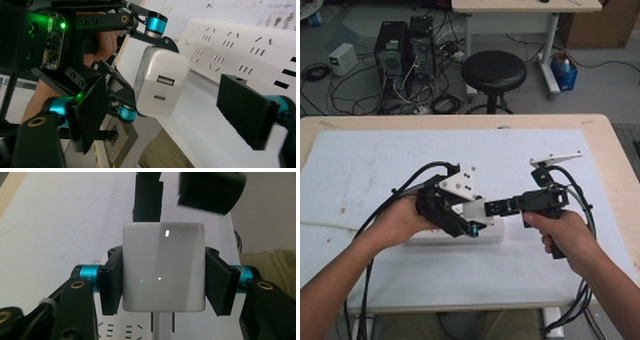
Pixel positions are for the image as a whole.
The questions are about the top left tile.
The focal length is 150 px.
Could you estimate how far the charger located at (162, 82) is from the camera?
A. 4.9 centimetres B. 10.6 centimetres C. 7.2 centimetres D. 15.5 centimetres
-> B.
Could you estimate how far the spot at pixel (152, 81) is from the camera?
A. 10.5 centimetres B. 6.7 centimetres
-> A.
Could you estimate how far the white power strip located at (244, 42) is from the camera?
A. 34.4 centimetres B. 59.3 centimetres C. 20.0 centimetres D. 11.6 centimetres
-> C.
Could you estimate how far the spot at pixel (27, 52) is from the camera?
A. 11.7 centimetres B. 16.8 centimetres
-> A.
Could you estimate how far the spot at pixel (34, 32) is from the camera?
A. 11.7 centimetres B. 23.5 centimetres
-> A.
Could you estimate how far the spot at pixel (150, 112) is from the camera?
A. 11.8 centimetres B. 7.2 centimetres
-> A.
